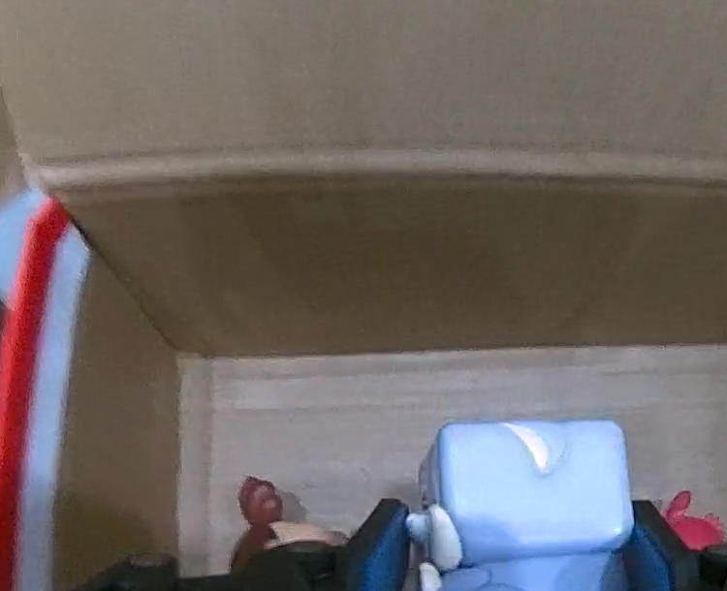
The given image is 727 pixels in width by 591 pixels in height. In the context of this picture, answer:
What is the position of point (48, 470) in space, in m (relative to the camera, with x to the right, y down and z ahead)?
(-0.071, 0.036, 0.149)

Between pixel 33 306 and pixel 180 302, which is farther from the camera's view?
pixel 180 302

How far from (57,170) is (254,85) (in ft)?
0.171

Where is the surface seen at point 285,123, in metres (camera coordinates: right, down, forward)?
(-0.016, -0.034, 0.143)

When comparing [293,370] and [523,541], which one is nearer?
[523,541]

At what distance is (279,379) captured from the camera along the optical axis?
248mm

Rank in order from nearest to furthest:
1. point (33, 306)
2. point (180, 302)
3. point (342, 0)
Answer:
point (342, 0) < point (33, 306) < point (180, 302)

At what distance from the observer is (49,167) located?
0.152 m

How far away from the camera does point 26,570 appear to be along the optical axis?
13.7 centimetres

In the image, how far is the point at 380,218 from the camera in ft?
0.556

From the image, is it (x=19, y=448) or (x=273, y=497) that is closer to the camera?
(x=19, y=448)

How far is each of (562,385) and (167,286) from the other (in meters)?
0.133

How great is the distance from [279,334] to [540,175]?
4.29 inches

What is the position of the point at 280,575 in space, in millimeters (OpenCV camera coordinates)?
(-13, 38, 97)

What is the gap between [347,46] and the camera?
124 millimetres

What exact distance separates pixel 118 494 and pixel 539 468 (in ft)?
0.380

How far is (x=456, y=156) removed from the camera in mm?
148

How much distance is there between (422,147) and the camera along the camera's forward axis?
0.147 meters

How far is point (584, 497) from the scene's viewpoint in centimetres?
12.7

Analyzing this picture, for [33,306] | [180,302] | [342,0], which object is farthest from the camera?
[180,302]

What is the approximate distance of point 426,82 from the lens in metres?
0.132

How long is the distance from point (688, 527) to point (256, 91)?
0.556 ft

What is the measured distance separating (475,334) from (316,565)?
0.135 meters
